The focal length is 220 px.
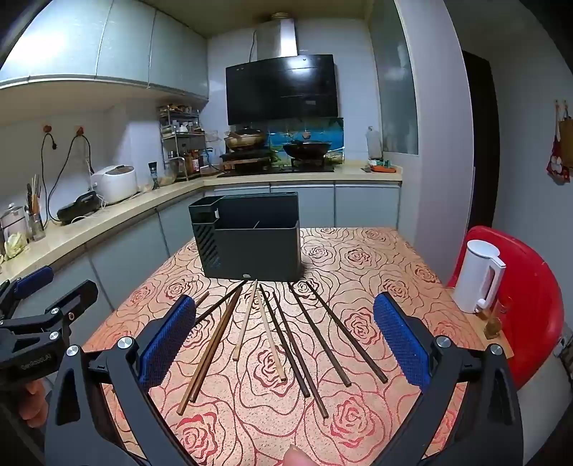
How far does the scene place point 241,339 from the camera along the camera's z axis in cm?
29.2

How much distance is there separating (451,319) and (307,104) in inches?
62.45

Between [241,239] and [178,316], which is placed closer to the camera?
[178,316]

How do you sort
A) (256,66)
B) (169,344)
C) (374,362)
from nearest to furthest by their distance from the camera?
(169,344) < (374,362) < (256,66)

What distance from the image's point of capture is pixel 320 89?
52.81 inches

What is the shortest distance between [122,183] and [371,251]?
1238mm

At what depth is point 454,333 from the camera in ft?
0.79

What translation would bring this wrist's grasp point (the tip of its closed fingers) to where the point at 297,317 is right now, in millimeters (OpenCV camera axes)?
(20, 95, 206)

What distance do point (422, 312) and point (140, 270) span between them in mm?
1001

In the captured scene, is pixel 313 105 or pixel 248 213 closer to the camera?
pixel 248 213

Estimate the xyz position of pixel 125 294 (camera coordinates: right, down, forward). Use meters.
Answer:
(-0.652, 0.241, 0.707)

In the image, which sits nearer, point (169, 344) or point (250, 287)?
point (169, 344)

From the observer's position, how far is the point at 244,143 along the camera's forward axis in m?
1.36

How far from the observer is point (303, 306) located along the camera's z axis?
1.176 feet

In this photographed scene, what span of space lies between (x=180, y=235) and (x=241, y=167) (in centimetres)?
63.6

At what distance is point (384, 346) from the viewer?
10.09 inches

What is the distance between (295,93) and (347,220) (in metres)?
1.01

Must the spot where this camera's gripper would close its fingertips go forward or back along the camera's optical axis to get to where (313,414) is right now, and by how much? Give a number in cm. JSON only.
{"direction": "forward", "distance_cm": 5.1}

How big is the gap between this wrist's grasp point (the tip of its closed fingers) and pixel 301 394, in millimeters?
168

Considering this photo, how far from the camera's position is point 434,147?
748 mm

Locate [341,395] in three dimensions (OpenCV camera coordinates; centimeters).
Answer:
(6.6, 18.5, 19.8)

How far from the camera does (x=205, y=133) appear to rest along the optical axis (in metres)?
1.71

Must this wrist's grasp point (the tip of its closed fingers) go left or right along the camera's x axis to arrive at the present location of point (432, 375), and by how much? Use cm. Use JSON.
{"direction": "right", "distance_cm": 4.8}

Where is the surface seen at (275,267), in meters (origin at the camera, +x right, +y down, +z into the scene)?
(-0.017, 0.063, 0.423)

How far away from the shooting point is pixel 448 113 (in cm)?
66.6

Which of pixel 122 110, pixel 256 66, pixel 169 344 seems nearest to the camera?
pixel 169 344

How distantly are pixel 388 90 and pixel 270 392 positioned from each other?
5.331 ft
